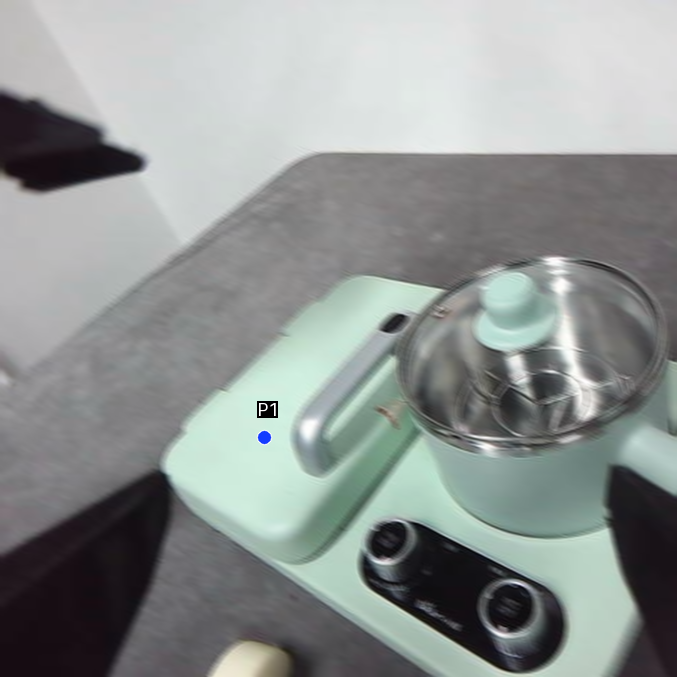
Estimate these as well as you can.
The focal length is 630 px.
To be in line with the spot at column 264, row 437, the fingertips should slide 3.7 inches to the left.
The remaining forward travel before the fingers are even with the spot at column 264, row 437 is 12.3 inches.
